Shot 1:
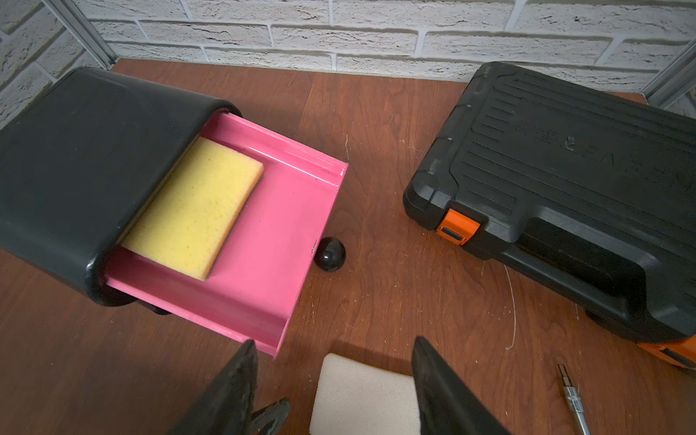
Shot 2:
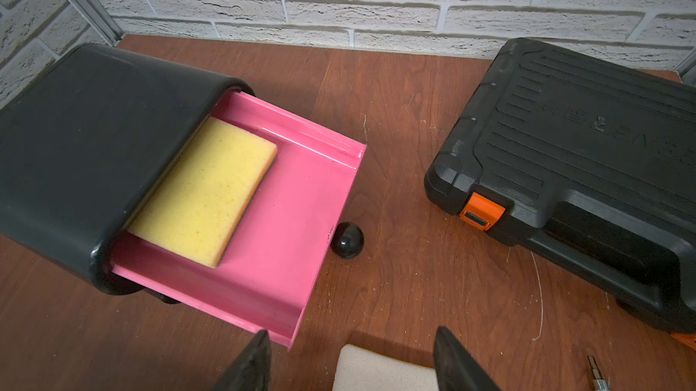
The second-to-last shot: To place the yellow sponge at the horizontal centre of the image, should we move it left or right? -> Right.
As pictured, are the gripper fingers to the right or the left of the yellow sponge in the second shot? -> Right.
